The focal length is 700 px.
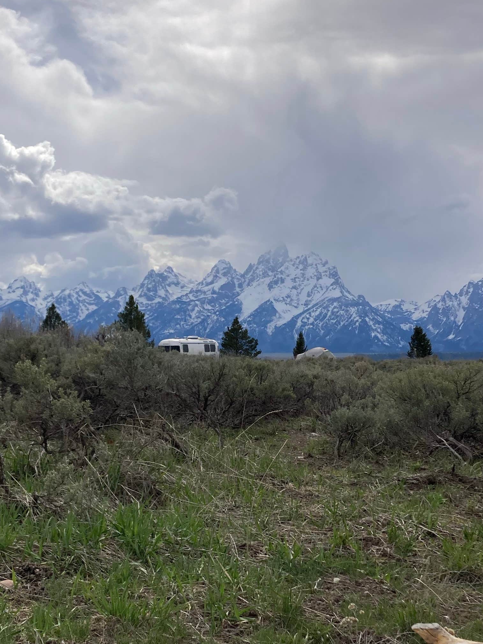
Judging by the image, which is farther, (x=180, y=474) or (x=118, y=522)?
(x=180, y=474)

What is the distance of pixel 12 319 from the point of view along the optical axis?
17494 millimetres

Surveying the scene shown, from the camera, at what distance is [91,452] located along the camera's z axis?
25.0 feet

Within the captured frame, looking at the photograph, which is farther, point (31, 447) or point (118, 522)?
point (31, 447)

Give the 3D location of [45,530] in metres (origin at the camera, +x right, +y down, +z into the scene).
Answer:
(-1.52, 1.63, 5.25)

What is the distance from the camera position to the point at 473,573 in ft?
17.5

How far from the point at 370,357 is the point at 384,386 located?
85.3 ft

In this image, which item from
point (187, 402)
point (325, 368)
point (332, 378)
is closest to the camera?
point (187, 402)

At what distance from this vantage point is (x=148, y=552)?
198 inches

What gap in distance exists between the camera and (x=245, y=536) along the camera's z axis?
5668 mm

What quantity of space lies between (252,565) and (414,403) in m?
6.47

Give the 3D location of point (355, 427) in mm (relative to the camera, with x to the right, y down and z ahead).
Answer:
(1623, 1539, 10008)

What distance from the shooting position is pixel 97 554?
500cm

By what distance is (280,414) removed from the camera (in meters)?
12.8

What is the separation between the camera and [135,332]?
10.9 metres

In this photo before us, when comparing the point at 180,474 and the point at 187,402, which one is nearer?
the point at 180,474

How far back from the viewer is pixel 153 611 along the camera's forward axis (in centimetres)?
409

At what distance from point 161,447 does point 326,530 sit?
2769 millimetres

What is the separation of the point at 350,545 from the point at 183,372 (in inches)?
261

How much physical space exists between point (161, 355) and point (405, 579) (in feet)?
25.0

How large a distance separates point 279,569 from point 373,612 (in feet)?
2.77

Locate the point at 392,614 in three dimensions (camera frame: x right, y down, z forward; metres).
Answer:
(0.97, 1.89, 4.37)

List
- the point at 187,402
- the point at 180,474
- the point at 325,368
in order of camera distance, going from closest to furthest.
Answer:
the point at 180,474, the point at 187,402, the point at 325,368
